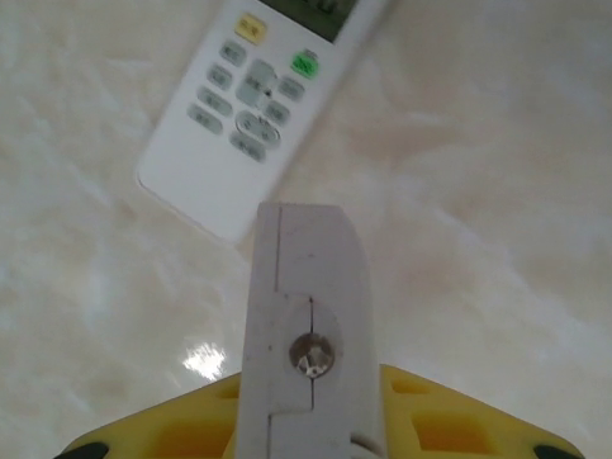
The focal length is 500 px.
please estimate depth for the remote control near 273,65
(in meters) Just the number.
0.188

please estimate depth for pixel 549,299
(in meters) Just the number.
0.190

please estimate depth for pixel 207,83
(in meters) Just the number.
0.195

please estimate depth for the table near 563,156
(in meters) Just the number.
0.183

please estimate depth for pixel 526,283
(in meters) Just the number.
0.191

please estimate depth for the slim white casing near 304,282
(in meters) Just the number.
0.070

